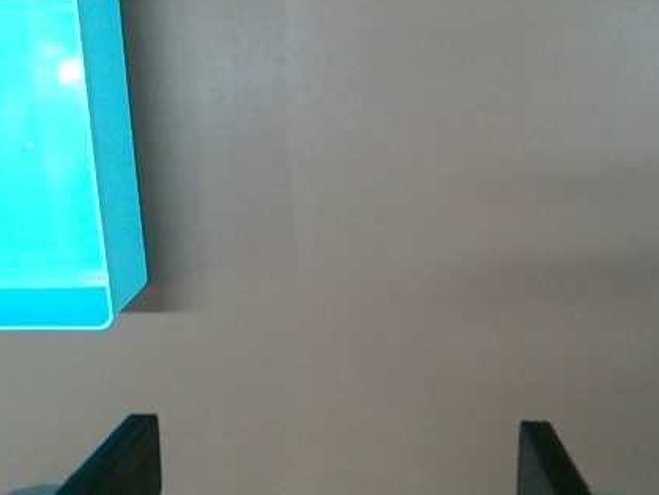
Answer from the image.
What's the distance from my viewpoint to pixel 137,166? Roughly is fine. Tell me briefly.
The depth of pixel 137,166 is 0.63 meters.
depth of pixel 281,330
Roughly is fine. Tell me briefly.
From the lens, pixel 281,330 is about 0.65 meters away.
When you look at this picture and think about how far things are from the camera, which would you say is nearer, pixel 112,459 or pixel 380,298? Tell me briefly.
Comparing pixel 112,459 and pixel 380,298, the smaller distance from the camera belongs to pixel 112,459.
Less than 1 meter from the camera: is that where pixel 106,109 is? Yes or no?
Yes
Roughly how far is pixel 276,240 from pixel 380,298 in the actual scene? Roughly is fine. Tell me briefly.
The distance of pixel 276,240 from pixel 380,298 is about 0.12 meters.
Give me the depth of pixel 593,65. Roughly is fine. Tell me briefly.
In camera coordinates, pixel 593,65 has a depth of 0.56 meters.
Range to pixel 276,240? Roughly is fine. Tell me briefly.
The range from the camera to pixel 276,240 is 0.63 meters.
